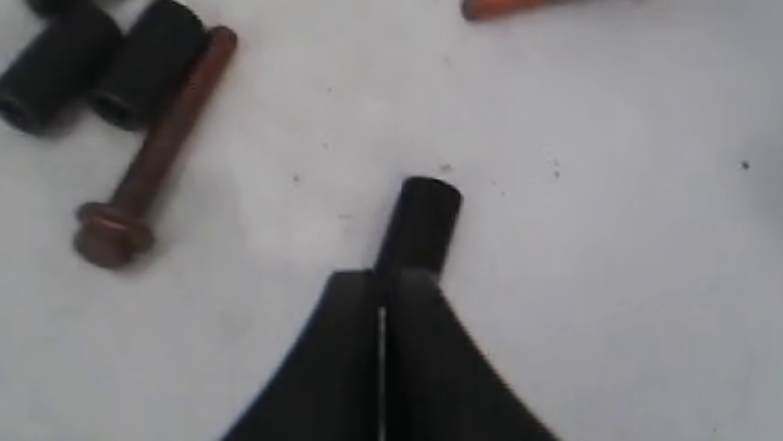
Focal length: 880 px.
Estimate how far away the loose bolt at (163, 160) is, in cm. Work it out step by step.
Physical size ≈ 6.3 cm
Opposite edges: (89, 263), (222, 80)
Apparent size = √((222 − 89)² + (263 − 80)²) = 226 px
Depth = focal length × physical size ÷ apparent size = 880 × 6.3 ÷ 226 = 24.5 cm
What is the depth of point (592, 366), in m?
0.25
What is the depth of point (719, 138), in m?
0.30
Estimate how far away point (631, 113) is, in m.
0.30
